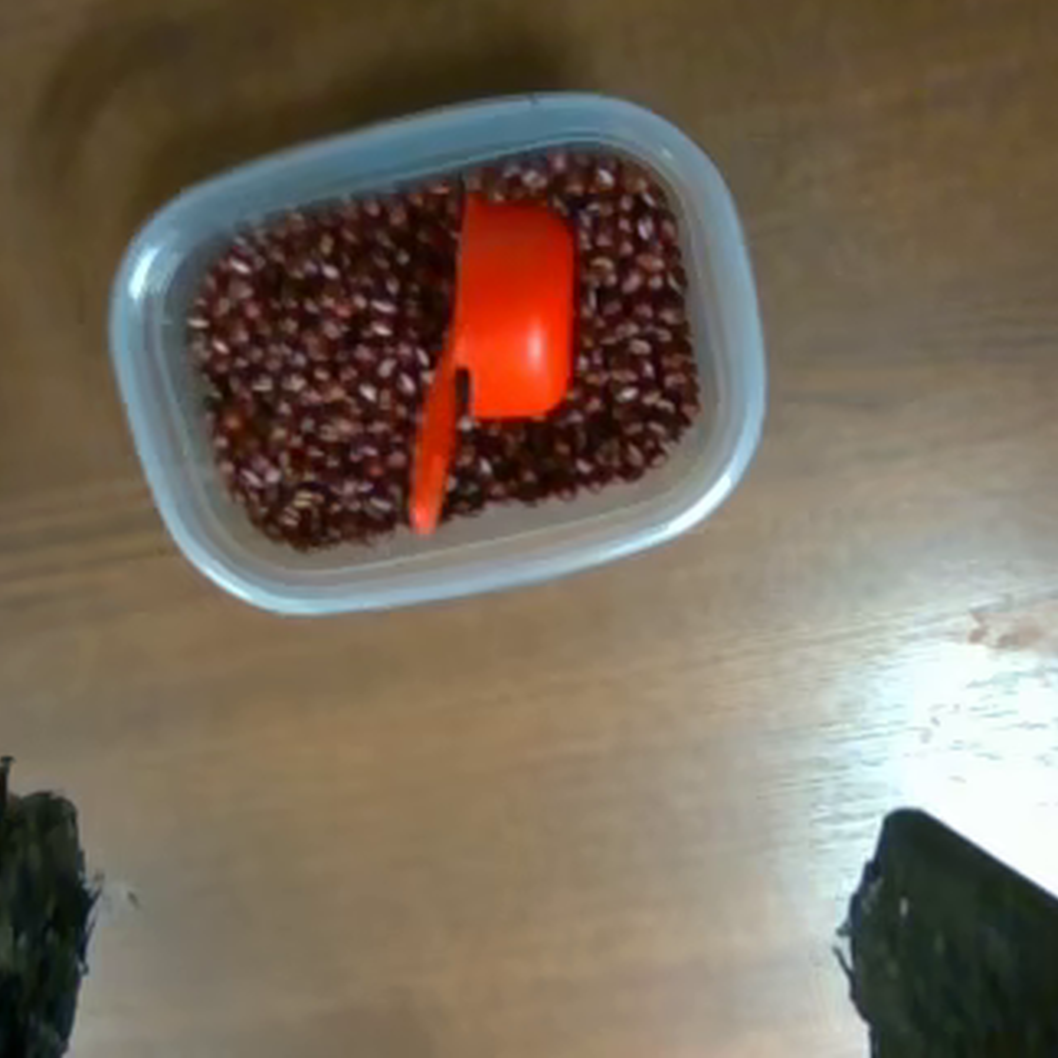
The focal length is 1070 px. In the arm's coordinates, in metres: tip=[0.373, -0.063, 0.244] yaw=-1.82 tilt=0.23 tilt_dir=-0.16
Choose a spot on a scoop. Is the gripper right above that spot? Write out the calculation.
Scoop: at (512, 316)
Spot straight below the gripper: (505, 446)
Error right in the picture ≈ 0.002 m
Error up in the picture ≈ 0.038 m
Picture right, in the arm's axes = (cos(yaw), sin(yaw)) = (cos(-1.82), sin(-1.82)) = (-0.247, -0.969)
Picture up, in the arm's axes = (-sin(yaw), cos(yaw)) = (0.969, -0.247)
Move = error right × picture right + error up × picture up = 0.002 × (-0.247, -0.969) + 0.038 × (0.969, -0.247) = (0.036, -0.011) m
New position = tip + move = (0.373, -0.063) + (0.036, -0.011) = (0.409, -0.074) m
Length of the move = √(0.036² + (-0.011)²) = 0.038 m
Lined up (within 0.02 m)? 0.038 ≥ 0.02, so no
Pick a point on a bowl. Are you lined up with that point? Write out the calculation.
Bowl: at (519, 545)
Spot straight below the gripper: (505, 446)
Error right in the picture ≈ 0.004 m
Error up in the picture ≈ -0.023 m
Picture right, in the arm's axes = (cos(yaw), sin(yaw)) = (cos(-1.82), sin(-1.82)) = (-0.247, -0.969)
Picture up, in the arm's axes = (-sin(yaw), cos(yaw)) = (0.969, -0.247)
Move = error right × picture right + error up × picture up = 0.004 × (-0.247, -0.969) + (-0.023) × (0.969, -0.247) = (-0.023, 0.002) m
New position = tip + move = (0.373, -0.063) + (-0.023, 0.002) = (0.350, -0.061) m
Length of the move = √((-0.023)² + 0.002²) = 0.023 m
Lined up (within 0.02 m)? 0.023 ≥ 0.02, so no
